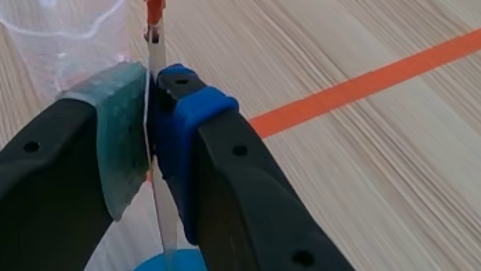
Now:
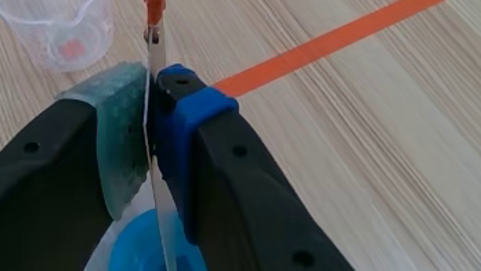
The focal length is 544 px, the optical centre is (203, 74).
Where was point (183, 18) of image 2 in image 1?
[206, 56]
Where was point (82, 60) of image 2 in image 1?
hidden
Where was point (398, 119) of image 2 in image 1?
[455, 166]
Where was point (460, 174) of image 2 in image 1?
out of view
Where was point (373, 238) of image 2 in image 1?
out of view
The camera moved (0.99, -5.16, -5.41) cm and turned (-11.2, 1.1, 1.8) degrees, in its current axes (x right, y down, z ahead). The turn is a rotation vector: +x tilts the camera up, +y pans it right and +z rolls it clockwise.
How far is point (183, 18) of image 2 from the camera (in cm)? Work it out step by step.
In image 1: (206, 56)
Lens distortion: small
With the camera's turn undone = (206, 56) rotated by (11.2, -1.1, -1.8) degrees = (193, -52)
Shift in y = -52 - 18 = -70 px
Pixels from centre = -52 - 74 = -126 px
Depth = (focal length × move down - pixels from centre × move ahead) / shift = (544 × (-5.16) - (-126) × (-5.41)) / (-70) = (-2807.04 - 681.66) / (-70) = -3488.7 / (-70) = 49.8 cm
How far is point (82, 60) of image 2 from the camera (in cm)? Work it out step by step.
In image 1: hidden, so can't triangulate
Depth ≈ 45.1 cm
